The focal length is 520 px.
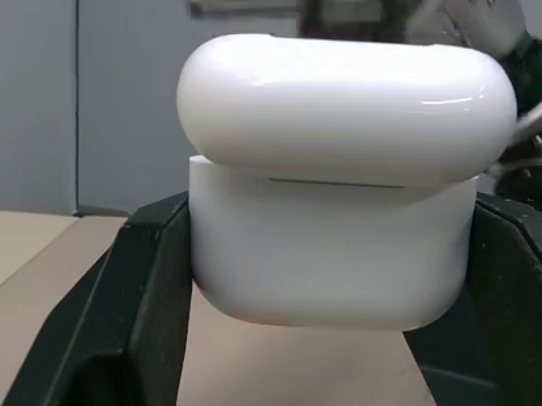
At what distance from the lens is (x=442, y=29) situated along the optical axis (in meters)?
0.250

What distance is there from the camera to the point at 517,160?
1.036ft

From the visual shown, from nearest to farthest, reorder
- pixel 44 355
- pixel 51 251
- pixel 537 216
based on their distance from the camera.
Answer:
pixel 44 355 → pixel 537 216 → pixel 51 251

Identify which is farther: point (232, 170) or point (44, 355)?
point (232, 170)

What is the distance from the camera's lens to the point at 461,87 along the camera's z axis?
0.071 metres

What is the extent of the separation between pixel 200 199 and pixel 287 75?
0.091ft

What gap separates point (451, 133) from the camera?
71 mm

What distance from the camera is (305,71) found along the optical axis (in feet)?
0.239

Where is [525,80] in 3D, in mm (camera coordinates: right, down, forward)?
(149, -72, 299)

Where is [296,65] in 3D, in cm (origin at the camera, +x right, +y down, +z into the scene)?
(0.4, -2.0, 7.3)

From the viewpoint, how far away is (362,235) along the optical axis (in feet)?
0.278

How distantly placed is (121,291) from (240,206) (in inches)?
1.02

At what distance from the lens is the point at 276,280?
88 mm

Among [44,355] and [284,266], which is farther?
[284,266]

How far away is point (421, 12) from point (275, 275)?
0.469ft

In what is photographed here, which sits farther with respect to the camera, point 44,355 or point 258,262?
point 258,262

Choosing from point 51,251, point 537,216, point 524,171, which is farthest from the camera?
point 51,251

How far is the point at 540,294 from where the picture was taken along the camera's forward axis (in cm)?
6.8

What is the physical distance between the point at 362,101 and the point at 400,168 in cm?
1.1

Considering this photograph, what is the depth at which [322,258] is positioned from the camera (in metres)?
0.087

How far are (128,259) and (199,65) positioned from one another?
0.098ft

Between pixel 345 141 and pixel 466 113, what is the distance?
0.056ft

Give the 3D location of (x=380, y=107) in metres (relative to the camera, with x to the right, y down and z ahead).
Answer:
(0.015, -0.013, 0.071)
